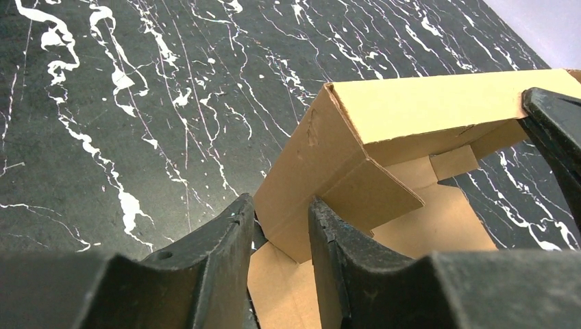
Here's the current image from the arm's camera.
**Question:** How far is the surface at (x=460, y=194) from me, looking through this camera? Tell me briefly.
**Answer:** 28.5 centimeters.

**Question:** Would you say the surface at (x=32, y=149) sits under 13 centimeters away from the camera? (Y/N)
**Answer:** N

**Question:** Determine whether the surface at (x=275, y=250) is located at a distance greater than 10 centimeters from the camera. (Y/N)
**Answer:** Y

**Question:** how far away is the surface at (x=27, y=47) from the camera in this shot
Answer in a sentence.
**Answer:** The camera is 22.1 centimeters from the surface at (x=27, y=47).

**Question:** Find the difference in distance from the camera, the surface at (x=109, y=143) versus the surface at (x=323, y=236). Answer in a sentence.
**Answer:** The surface at (x=109, y=143) is 11.1 centimeters farther back.

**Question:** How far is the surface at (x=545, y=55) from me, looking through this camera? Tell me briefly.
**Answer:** Estimated at 55.8 centimeters.

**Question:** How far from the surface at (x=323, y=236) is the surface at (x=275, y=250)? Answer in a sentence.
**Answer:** It comes to 12.3 centimeters.

